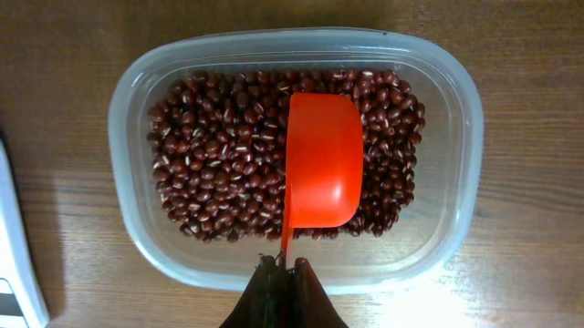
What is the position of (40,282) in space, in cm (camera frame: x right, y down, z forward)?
(-20.9, 10.1, 24.7)

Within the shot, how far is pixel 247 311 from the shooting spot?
6.1 centimetres

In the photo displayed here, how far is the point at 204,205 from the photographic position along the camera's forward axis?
0.160 metres

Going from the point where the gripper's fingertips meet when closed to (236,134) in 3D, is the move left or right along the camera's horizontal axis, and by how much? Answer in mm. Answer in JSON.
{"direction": "left", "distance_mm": 26}

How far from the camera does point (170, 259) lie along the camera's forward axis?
0.147 m

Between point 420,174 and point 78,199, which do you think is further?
point 78,199

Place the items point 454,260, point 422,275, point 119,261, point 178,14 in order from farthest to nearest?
point 119,261, point 454,260, point 178,14, point 422,275

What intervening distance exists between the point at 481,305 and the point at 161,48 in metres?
0.269

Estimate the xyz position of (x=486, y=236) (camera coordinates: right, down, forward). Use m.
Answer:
(0.139, 0.052, 0.207)

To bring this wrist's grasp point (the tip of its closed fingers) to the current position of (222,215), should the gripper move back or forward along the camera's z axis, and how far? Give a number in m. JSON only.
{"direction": "forward", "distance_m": 0.067}

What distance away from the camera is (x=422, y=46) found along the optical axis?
0.113m

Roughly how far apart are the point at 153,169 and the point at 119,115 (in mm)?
32

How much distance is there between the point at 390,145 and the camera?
15.7 cm

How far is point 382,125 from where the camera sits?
0.152 metres

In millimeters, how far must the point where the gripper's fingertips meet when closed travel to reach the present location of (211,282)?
68

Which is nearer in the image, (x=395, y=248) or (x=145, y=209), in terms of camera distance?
(x=145, y=209)

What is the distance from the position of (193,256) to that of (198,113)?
7.4 centimetres

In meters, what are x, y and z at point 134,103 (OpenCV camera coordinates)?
(-0.069, -0.027, 0.131)

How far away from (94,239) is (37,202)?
0.169 feet

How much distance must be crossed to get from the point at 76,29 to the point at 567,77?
31.7 centimetres

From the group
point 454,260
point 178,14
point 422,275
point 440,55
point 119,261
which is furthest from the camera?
point 119,261

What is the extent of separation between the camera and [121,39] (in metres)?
0.196

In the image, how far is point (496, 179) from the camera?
198 mm

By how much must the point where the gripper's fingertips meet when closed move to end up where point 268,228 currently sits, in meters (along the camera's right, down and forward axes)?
(-0.011, 0.001, 0.071)

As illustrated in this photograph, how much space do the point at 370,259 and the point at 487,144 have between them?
0.112m

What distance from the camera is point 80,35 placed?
198 millimetres
